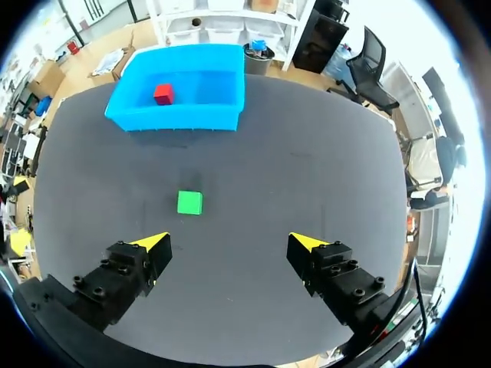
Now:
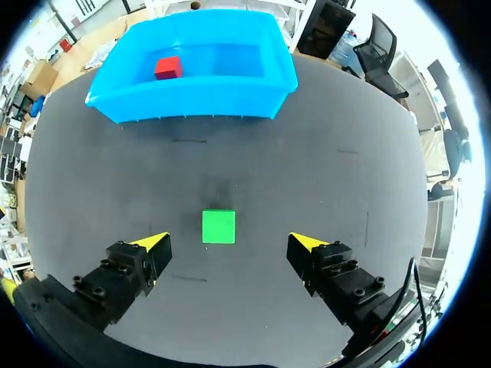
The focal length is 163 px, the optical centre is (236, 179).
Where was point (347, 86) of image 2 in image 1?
[312, 101]
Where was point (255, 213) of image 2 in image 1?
[217, 199]
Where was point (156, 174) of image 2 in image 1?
[152, 169]
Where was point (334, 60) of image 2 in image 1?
[329, 74]
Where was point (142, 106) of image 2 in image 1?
[144, 121]
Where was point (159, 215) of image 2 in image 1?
[152, 197]
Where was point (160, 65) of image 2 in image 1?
[158, 90]
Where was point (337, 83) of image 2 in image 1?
[301, 100]
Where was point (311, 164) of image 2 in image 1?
[264, 165]
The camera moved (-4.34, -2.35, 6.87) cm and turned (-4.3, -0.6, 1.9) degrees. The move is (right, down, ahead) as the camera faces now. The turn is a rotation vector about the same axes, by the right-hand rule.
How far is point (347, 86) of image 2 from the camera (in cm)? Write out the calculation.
Same point in image 1: (312, 101)
Lens distortion: too large to triangulate
Depth ≈ 20.6 cm
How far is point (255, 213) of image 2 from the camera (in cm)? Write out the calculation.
Same point in image 1: (217, 199)
Lens distortion: small
Corrected for the turn = (217, 199) rotated by (4.3, 0.6, -1.9) degrees = (219, 187)
Shift in x = 219 − 255 = -36 px
Pixels from centre = 219 − 236 = -17 px
Depth = (focal length × move right − pixels from centre × move ahead) / shift = (163 × (-4.34) − (-17) × 6.87) / (-36) = (-707.42 − (-116.79)) / (-36) = -590.63 / (-36) = 16.4 cm
